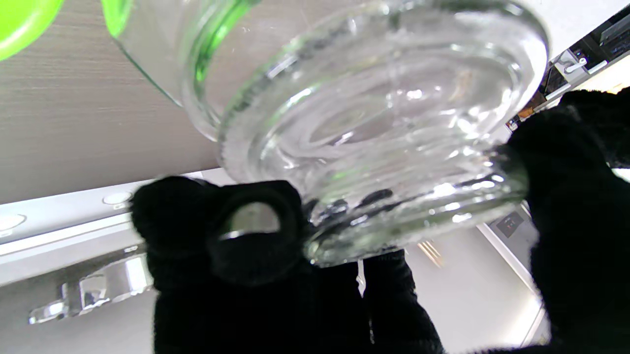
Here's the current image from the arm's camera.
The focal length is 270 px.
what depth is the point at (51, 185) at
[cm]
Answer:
29.8
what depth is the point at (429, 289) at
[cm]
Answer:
45.2
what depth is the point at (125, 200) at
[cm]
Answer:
35.4
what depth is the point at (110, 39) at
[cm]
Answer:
18.9
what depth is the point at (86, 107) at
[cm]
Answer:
23.0
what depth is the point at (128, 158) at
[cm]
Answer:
31.3
